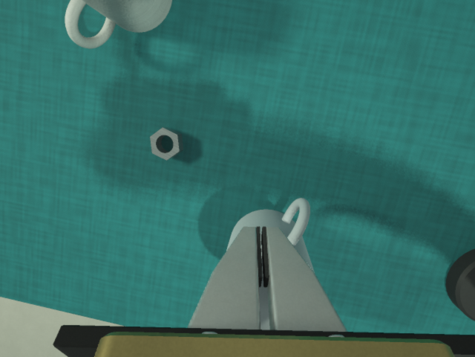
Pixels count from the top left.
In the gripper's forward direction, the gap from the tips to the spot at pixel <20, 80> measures 24.5 cm.
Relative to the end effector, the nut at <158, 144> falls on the left.
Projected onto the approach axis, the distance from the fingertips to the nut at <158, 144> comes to 18.7 cm.
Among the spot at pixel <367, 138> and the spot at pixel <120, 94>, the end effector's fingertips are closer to the spot at pixel <367, 138>.
